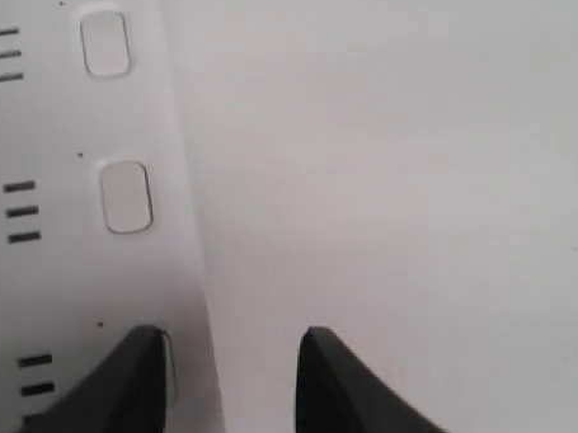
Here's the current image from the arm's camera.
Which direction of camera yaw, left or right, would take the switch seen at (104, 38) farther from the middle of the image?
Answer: right
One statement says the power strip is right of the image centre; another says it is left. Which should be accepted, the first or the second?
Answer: the second
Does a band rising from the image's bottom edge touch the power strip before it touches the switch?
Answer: yes
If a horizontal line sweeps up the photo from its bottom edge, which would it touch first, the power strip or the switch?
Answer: the power strip
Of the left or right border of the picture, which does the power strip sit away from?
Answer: right
